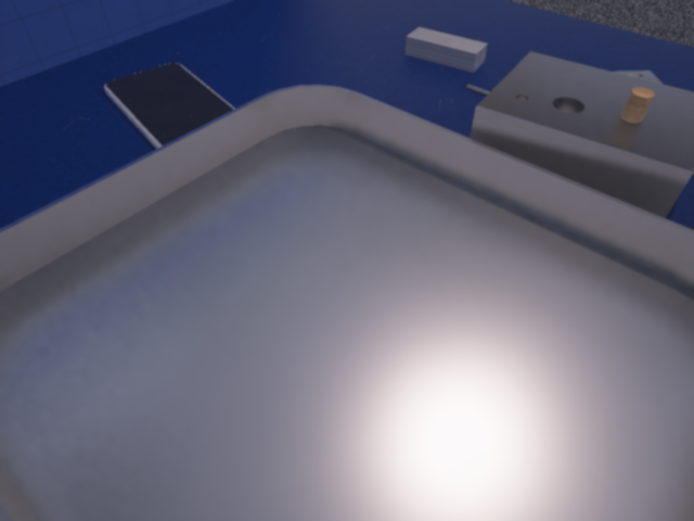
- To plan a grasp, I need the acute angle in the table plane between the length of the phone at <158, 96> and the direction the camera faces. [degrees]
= 38
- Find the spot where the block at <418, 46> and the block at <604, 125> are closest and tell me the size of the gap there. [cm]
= 8
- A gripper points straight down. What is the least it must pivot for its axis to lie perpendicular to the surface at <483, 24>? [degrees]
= 0
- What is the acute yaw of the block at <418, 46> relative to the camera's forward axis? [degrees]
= 56
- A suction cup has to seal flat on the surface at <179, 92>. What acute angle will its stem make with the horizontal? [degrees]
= 90
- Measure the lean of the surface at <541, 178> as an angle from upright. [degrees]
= 1
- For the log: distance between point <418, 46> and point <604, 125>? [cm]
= 24
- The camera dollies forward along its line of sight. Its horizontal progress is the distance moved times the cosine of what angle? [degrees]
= 46
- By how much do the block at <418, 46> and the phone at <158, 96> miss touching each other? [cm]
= 19
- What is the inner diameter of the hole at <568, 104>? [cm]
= 2
